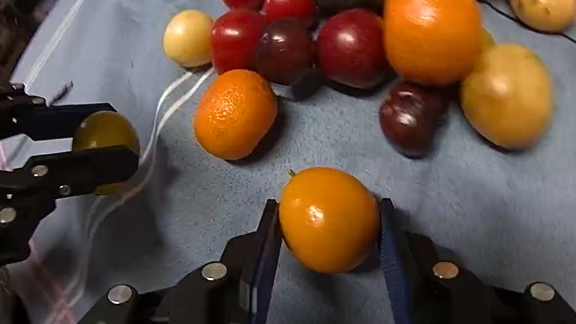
[request] Tell me if the small orange fruit is wider than 0.048 m.
[reply] No.
